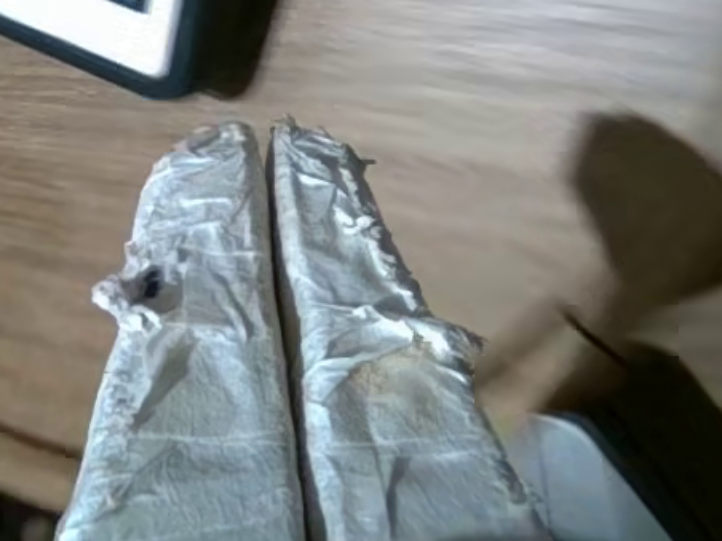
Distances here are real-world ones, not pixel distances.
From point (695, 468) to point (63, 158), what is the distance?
70.8 centimetres

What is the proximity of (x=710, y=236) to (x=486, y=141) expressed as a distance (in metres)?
0.049

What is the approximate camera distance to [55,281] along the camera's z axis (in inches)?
11.51

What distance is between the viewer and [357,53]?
0.798 ft

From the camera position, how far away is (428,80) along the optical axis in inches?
9.39

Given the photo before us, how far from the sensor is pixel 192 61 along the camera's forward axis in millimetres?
232

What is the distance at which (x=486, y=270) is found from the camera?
0.243m

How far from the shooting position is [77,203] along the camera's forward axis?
0.283m

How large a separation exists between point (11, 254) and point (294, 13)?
0.379 feet

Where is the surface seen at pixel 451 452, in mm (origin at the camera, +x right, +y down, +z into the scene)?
(7, 14, 84)

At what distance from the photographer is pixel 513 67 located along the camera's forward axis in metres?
0.231

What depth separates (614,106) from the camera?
8.82 inches

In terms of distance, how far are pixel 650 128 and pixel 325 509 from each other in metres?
0.162

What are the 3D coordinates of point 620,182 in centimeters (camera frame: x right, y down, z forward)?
(5.3, -1.9, 22.7)

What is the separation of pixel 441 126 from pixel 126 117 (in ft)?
0.283

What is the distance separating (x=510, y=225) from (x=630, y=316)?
0.031 metres

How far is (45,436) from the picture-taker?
30.6 cm

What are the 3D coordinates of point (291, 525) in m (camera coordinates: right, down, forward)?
(-0.005, 0.019, 0.076)
